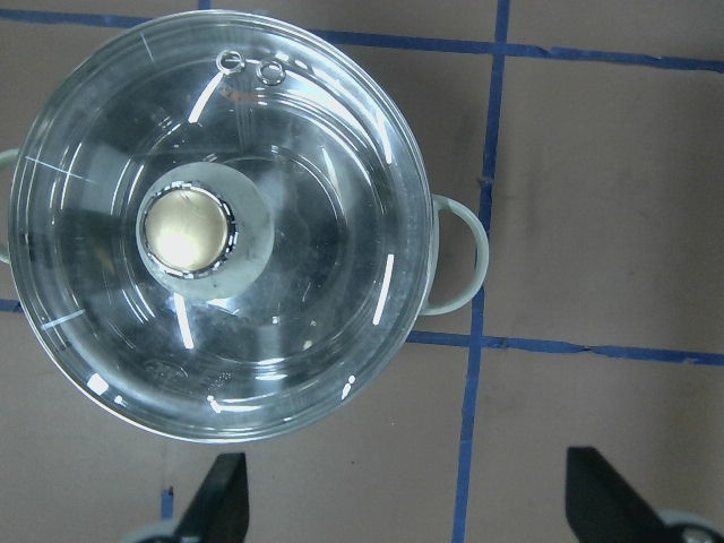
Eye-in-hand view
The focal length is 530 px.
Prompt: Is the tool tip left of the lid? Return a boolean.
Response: false

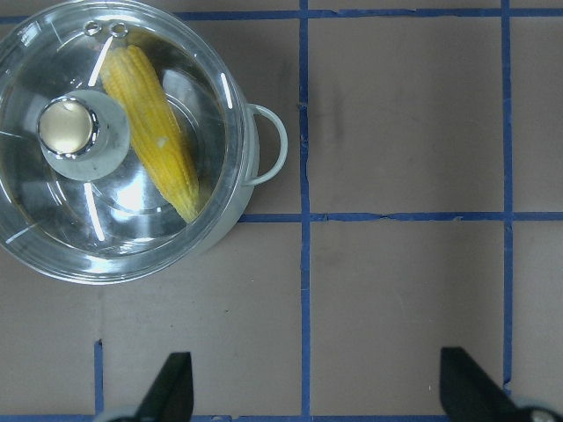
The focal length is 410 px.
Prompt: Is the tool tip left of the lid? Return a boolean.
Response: false

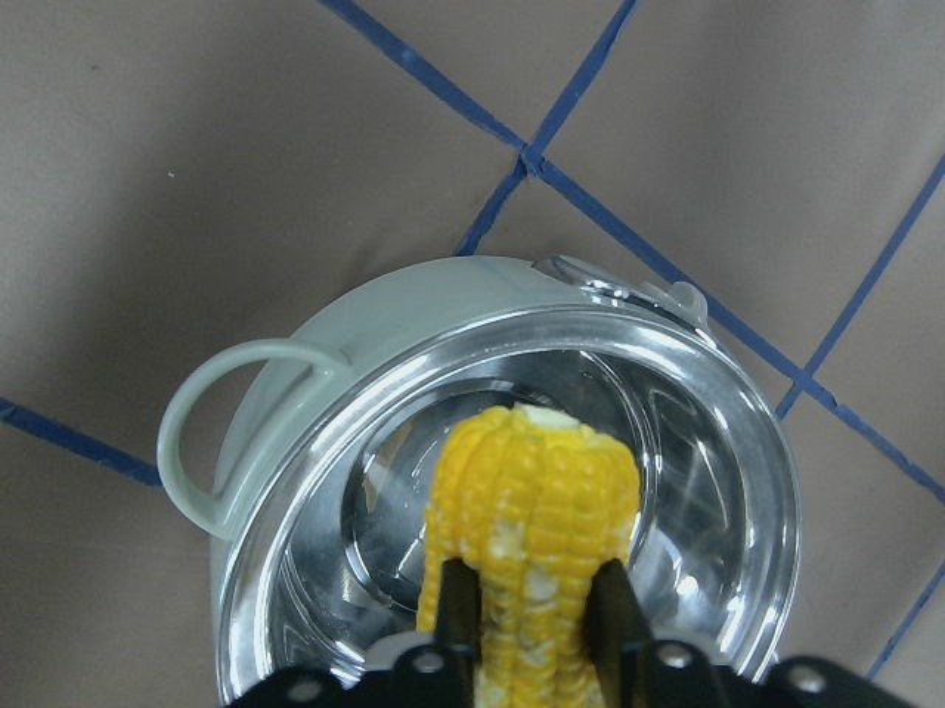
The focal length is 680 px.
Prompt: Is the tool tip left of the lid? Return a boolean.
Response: true

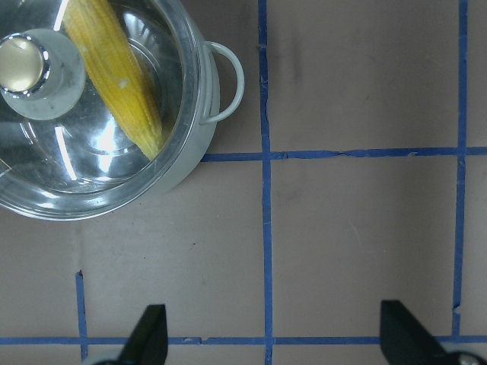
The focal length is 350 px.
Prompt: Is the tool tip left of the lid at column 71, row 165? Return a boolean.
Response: false

